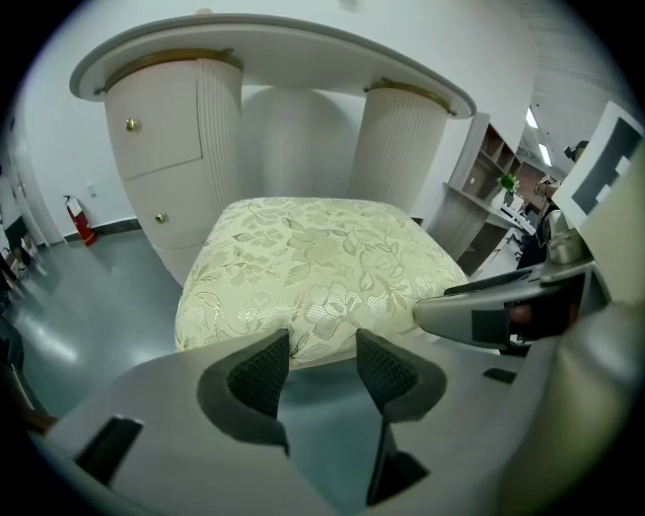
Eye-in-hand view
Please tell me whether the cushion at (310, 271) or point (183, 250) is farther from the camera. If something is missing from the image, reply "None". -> It would be point (183, 250).
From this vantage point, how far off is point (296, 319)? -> Somewhere near 4.2 inches.
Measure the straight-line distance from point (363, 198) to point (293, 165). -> Straight line: 14.4 inches.
